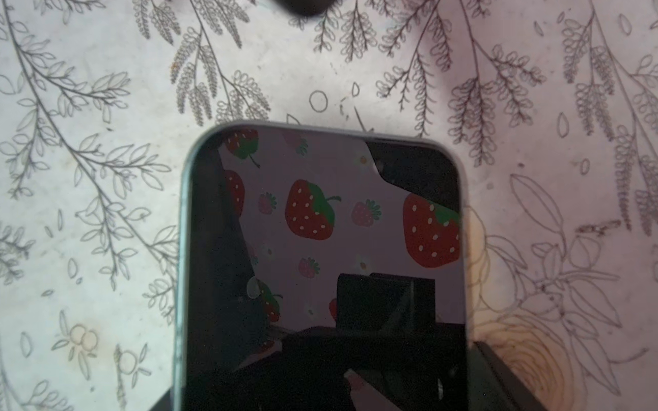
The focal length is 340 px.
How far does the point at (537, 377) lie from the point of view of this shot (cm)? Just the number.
9.9

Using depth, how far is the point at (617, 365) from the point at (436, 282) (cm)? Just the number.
5.9

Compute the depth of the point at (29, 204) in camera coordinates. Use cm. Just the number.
11.0

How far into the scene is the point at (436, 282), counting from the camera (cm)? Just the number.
9.1

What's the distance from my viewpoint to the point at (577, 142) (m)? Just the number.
0.099

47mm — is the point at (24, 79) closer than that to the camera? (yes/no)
no

